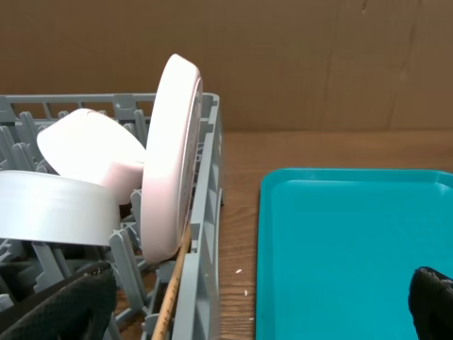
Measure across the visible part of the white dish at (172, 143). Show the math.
Real size: about 14.8 cm
Opposite edges: (158, 260), (182, 57)
Size in pixels = sqrt((182 - 158)^2 + (260 - 57)^2) = 204 px
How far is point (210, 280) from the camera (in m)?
0.233
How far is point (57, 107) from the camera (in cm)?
50.0
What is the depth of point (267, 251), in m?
0.322
